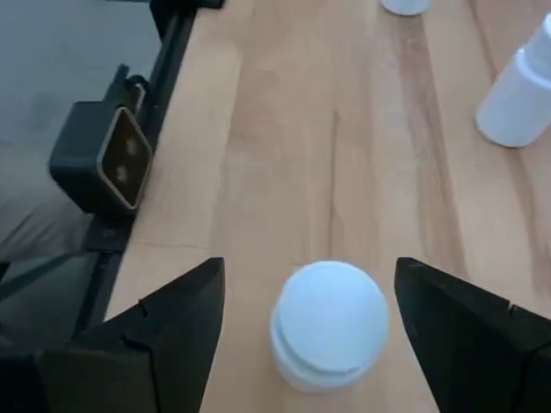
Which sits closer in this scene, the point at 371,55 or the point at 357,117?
the point at 357,117

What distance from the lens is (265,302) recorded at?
0.622 ft

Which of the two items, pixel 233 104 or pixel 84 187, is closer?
pixel 84 187

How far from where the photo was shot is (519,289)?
194 millimetres

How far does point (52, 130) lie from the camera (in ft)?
4.087

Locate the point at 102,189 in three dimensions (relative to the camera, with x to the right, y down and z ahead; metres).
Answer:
(-0.084, -0.008, 0.179)

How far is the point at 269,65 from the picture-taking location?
10.92 inches

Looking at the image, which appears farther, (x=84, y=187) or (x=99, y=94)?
(x=99, y=94)

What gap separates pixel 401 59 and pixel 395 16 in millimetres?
53

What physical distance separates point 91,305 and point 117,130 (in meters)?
0.090

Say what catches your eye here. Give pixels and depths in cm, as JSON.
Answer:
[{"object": "white bottle", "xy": [331, 324], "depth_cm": 11.8}]

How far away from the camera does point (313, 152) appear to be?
0.780ft

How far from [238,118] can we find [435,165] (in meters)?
0.132

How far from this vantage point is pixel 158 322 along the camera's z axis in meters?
0.065

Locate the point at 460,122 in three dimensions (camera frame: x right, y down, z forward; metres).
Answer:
(0.126, -0.057, 0.252)

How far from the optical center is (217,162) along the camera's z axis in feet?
0.763

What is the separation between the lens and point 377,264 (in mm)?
201

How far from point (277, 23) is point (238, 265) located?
21.0 cm
